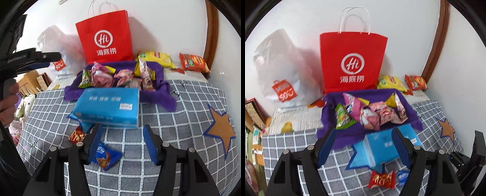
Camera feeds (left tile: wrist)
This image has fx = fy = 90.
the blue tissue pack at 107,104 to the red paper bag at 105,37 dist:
30.3 centimeters
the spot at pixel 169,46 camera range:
38.8 centimeters
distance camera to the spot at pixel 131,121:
18.4 centimeters
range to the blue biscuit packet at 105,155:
16.4 centimeters
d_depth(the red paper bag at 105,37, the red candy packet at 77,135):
12.6 centimeters
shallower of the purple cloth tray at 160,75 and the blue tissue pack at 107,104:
the blue tissue pack
